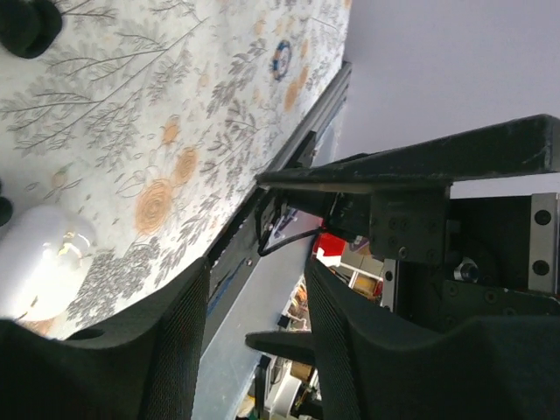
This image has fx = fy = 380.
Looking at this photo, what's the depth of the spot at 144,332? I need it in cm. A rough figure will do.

7 cm

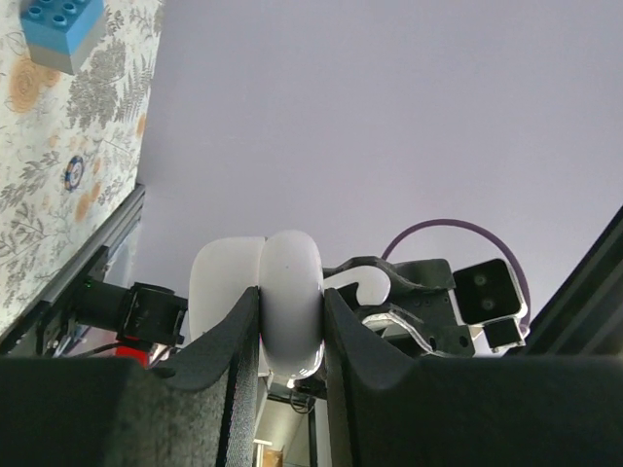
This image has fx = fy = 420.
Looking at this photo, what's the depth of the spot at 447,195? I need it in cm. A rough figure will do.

85 cm

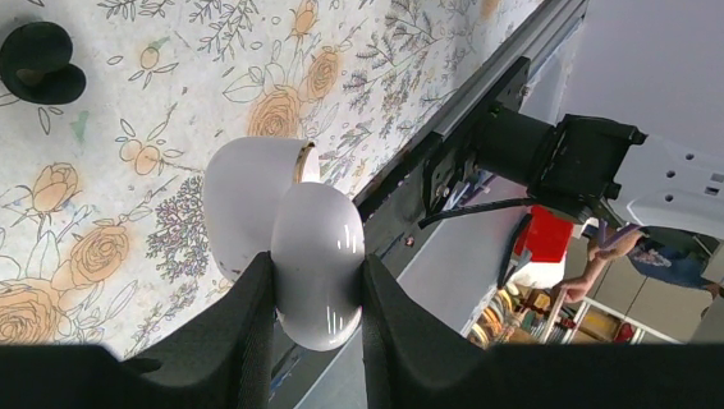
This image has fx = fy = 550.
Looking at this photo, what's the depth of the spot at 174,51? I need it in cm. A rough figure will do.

21 cm

